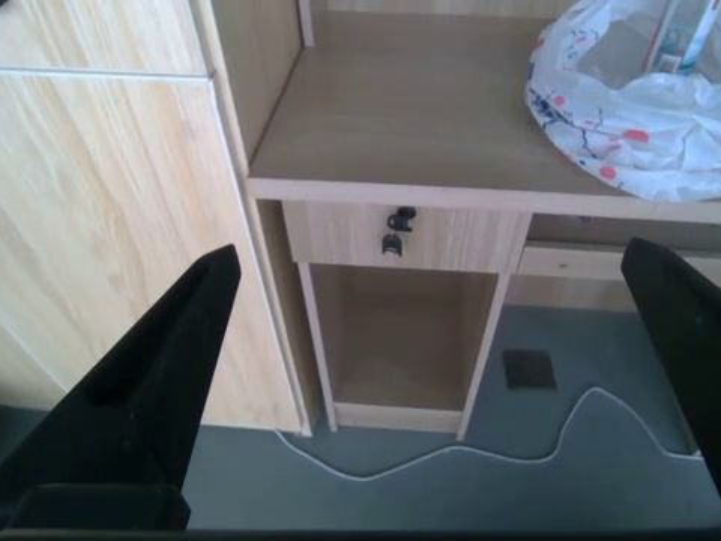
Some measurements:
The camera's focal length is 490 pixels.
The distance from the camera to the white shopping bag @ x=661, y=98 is 0.496 m.
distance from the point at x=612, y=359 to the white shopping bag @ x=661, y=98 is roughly 0.804 m
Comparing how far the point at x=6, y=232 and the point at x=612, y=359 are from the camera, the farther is the point at x=612, y=359.
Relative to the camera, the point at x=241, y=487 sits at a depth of 0.996 m.
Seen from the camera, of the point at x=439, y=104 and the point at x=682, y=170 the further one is the point at x=439, y=104.
